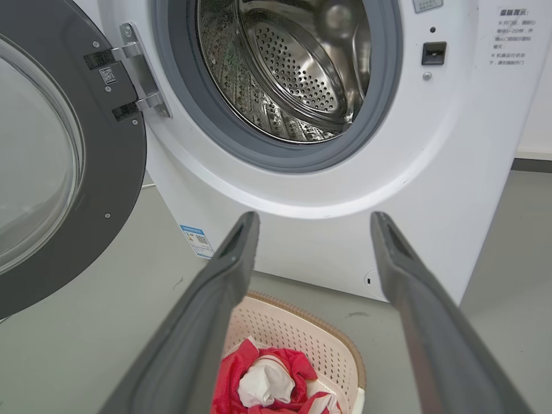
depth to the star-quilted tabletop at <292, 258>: not visible
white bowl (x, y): not in this picture
depth to the door at <115, 172>: 471 millimetres
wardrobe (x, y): no wardrobe visible
